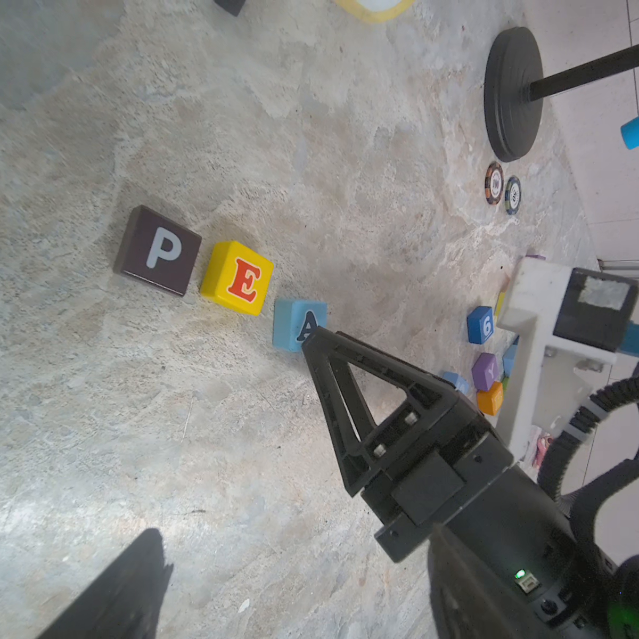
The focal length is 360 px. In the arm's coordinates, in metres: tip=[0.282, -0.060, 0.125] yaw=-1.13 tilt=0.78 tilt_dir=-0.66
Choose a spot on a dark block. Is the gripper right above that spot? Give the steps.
Dark block: pixel (159, 249)
Spot straight below the gripper: (151, 417)
Gap right in the image ~ 0.002 m
Gap up in the image ~ 0.075 m
Image right, in the arm's axes = (cos(yaw), sin(yaw)) = (cos(-1.13), sin(-1.13)) = (0.427, -0.904)
Image up, in the arm's axes = (-sin(yaw), cos(yaw)) = (0.904, 0.427)
Move = gap right * image right + gap up * image up = 0.002 * (0.427, -0.904) + 0.075 * (0.904, 0.427) = (0.069, 0.030) m
Goal = tip + move = (0.282, -0.060) + (0.069, 0.030) = (0.351, -0.030) m
Length of the move = sqrt(0.069**2 + 0.030**2) = 0.075 m
Lined up (within 0.02 m)? 0.075 >= 0.02, so no
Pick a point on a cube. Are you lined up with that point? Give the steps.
Cube: pixel (482, 318)
Spot straight below the gripper: (151, 417)
Gap right in the image ~ 0.338 m
Gap up in the image ~ 0.024 m
Image right, in the arm's axes = (cos(yaw), sin(yaw)) = (cos(-1.13), sin(-1.13)) = (0.427, -0.904)
Image up, in the arm's axes = (-sin(yaw), cos(yaw)) = (0.904, 0.427)
Move = gap right * image right + gap up * image up = 0.338 * (0.427, -0.904) + 0.024 * (0.904, 0.427) = (0.166, -0.295) m
Goal = tip + move = (0.282, -0.060) + (0.166, -0.295) = (0.448, -0.355) m
Length of the move = sqrt(0.166**2 + (-0.295)**2) = 0.338 m
Lined up (within 0.02 m)? 0.338 >= 0.02, so no
